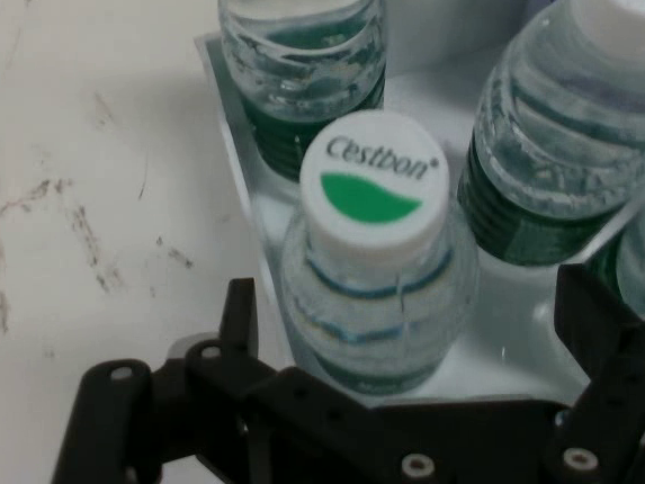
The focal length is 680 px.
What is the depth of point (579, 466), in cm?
9.3
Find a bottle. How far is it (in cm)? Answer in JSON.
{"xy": [302, 21], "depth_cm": 21.1}
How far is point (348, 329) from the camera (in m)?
0.182
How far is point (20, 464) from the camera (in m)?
0.308
